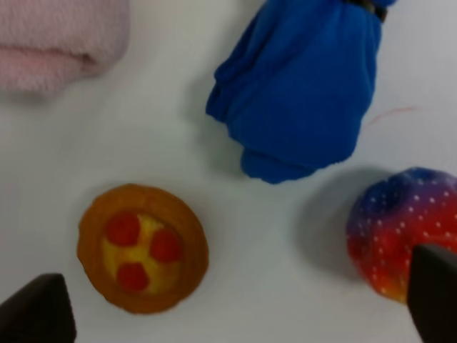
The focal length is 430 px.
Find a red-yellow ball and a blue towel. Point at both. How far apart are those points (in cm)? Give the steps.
Red-yellow ball: pixel (400, 232), depth: about 19.0 cm
Blue towel: pixel (304, 92), depth: about 18.4 cm
Gap in the image plane: about 7.3 cm
Depth gap = 19.0 - 18.4 = 0.6 cm
Straight-line distance = sqrt(gap in the image plane^2 + depth gap^2) = sqrt(7.3^2 + 0.6^2) = 7.3 cm
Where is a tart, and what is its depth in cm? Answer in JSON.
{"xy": [143, 247], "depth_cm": 23.6}
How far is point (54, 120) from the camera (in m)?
0.263
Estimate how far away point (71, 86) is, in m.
0.258
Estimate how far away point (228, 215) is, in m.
0.261
